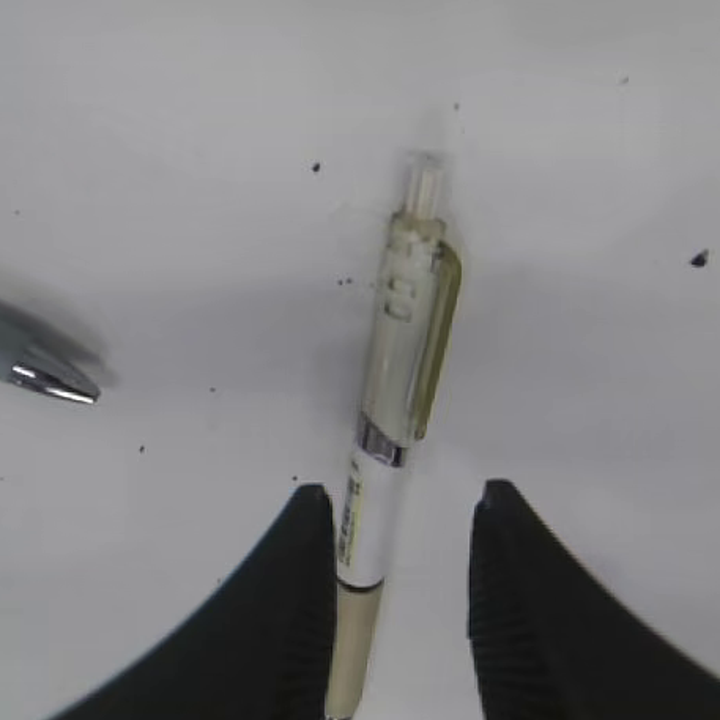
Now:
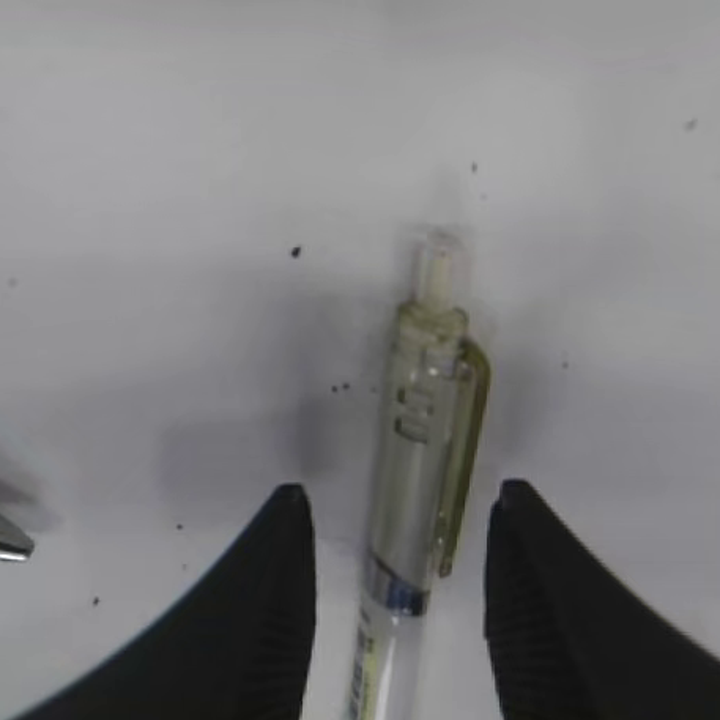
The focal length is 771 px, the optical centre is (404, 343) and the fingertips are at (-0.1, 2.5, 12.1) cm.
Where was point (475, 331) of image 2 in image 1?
[450, 236]
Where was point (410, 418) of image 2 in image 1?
[397, 301]
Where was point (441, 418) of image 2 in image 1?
[422, 302]
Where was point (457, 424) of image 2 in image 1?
[434, 311]
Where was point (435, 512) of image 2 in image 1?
[414, 381]
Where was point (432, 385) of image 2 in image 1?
[416, 275]
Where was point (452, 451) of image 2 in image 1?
[430, 334]
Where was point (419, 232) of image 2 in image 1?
[411, 155]
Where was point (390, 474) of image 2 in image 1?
[379, 348]
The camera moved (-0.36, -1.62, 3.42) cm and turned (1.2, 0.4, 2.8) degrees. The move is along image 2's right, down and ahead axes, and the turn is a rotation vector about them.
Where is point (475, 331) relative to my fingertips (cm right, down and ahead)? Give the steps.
In image 1: (450, 236)
Lens distortion: small
Without the rotation = (450, 236) rotated by (-1.2, -0.4, -2.8) degrees = (440, 250)
Disparity in y = 250 − 331 = -81 px
Pixels from centre = 250 − 343 = -93 px
Depth = (focal length × move down − pixels from centre × move ahead) / disparity = (771 × (-1.62) − (-93) × 3.42) / (-81) = (-1249.02 − (-318.06)) / (-81) = -930.96 / (-81) = 11.5 cm
Right of the camera = (x − centre x) × depth / focal length = (475 − 404) × 11.5 / 771 = 1.1 cm
Down from the camera = (y − centre y) × depth / focal length = (331 − 343) × 11.5 / 771 = -0.2 cm
Offset = (right, down, depth) − fingertips = (1.1, -0.2, 11.5) − (-0.1, 2.5, 12.1) = (1.2, -2.7, -0.6) cm
If I closed now, would that point be between the fingertips? no
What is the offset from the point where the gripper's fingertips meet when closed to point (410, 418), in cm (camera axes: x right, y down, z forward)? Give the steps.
In image 1: (397, 301)
Lens distortion: small
Without the rotation = (397, 301) rotated by (-1.2, -0.4, -2.8) degrees = (390, 318)
Disparity in y = 318 − 418 = -100 px
Pixels from centre = 318 − 343 = -25 px
Depth = (focal length × move down − pixels from centre × move ahead) / disparity = (771 × (-1.62) − (-25) × 3.42) / (-100) = (-1249.02 − (-85.5)) / (-100) = -1163.52 / (-100) = 11.6 cm
Right of the camera = (x − centre x) × depth / focal length = (410 − 404) × 11.6 / 771 = 0.1 cm
Down from the camera = (y − centre y) × depth / focal length = (418 − 343) × 11.6 / 771 = 1.1 cm
Offset = (right, down, depth) − fingertips = (0.1, 1.1, 11.6) − (-0.1, 2.5, 12.1) = (0.2, -1.4, -0.5) cm
If I closed now, would that point be between the fingertips? maybe
